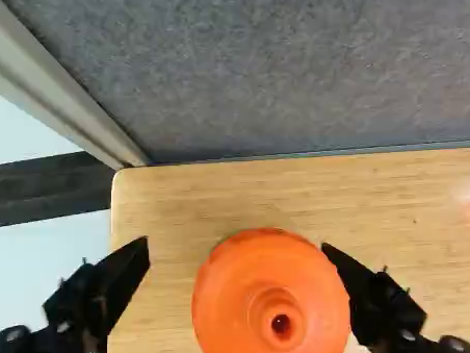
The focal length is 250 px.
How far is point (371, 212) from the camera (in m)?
0.313
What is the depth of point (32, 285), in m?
0.927
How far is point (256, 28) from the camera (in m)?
0.150
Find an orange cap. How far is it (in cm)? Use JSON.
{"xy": [270, 318], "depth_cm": 8.9}
